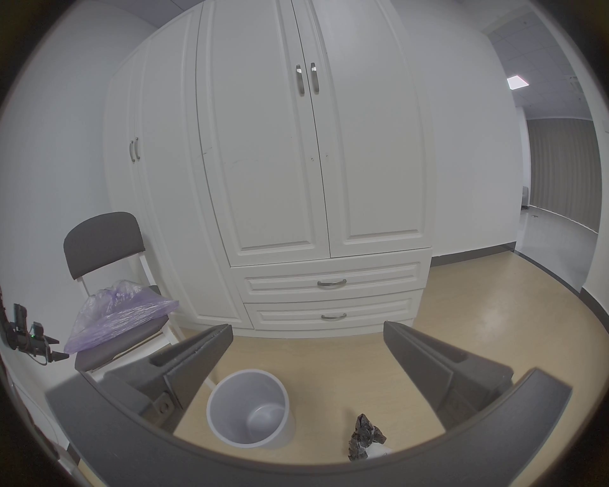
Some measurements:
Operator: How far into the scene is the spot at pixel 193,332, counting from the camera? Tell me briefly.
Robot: Close to 82.2 centimeters.
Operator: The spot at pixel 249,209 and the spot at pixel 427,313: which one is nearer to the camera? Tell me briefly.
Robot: It looks like the spot at pixel 249,209 is nearer.
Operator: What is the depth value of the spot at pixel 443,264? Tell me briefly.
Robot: Roughly 114.2 centimeters from the viewpoint.
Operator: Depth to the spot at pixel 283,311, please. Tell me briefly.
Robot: I'd say 69.2 centimeters.
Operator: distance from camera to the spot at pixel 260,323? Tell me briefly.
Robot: Maybe 73.7 centimeters.
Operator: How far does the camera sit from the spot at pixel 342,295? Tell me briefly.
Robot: I'd say 62.7 centimeters.
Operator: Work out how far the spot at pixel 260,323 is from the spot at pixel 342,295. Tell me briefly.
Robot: Looks like 42.3 centimeters.
